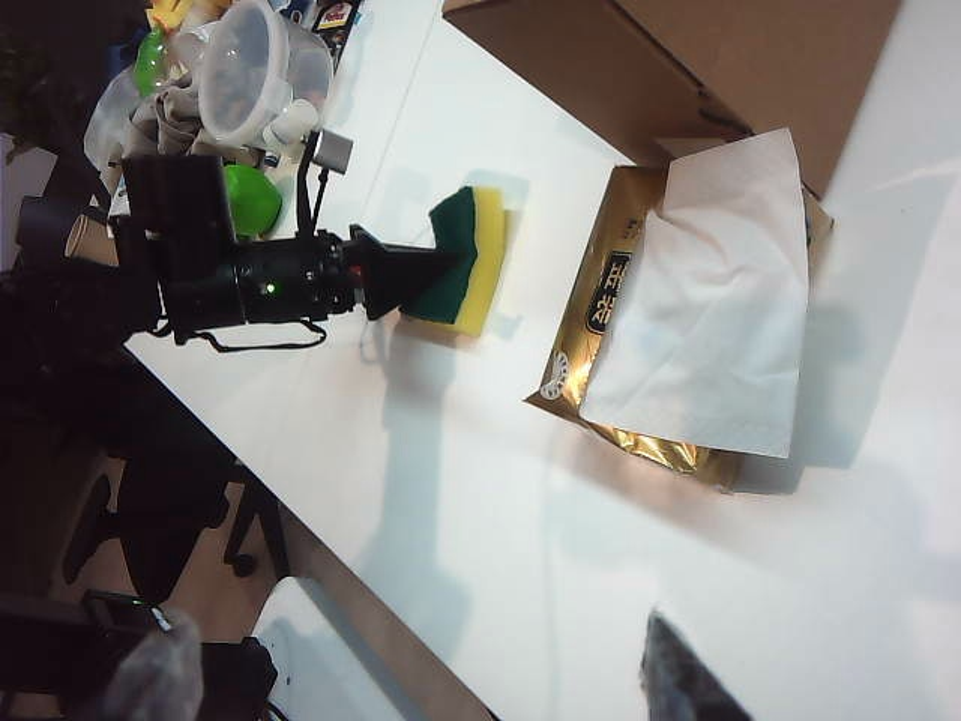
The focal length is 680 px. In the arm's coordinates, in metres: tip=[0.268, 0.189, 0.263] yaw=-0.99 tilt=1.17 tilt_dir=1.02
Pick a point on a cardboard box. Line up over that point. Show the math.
Cardboard box: at (649, 71)
Where the gripper would land: (928, 667)
Error right in the image ≈ -0.015 m
Error up in the image ≈ 0.200 m
Image right, in the arm's axes = (cos(yaw), sin(yaw)) = (cos(-0.99), sin(-0.99)) = (0.549, -0.836)
Image up, in the arm's axes = (-sin(yaw), cos(yaw)) = (0.836, 0.549)
Move = error right × image right + error up × image up = -0.015 × (0.549, -0.836) + 0.200 × (0.836, 0.549) = (0.159, 0.122) m
Target = tip + move = (0.268, 0.189) + (0.159, 0.122) = (0.427, 0.311) m
Distance to move = √(0.159² + 0.122²) = 0.200 m
Lined up to begin with (within 0.02 m)? 0.200 ≥ 0.02, so no
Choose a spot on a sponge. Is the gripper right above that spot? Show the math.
Sponge: at (469, 218)
Where the gripper would land: (928, 667)
Error right in the image ≈ -0.225 m
Error up in the image ≈ 0.296 m
Image right, in the arm's axes = (cos(yaw), sin(yaw)) = (cos(-0.99), sin(-0.99)) = (0.549, -0.836)
Image up, in the arm's axes = (-sin(yaw), cos(yaw)) = (0.836, 0.549)
Move = error right × image right + error up × image up = -0.225 × (0.549, -0.836) + 0.296 × (0.836, 0.549) = (0.124, 0.351) m
Target = tip + move = (0.268, 0.189) + (0.124, 0.351) = (0.392, 0.540) m
Distance to move = √(0.124² + 0.351²) = 0.372 m
Lined up (within 0.02 m)? 0.372 ≥ 0.02, so no
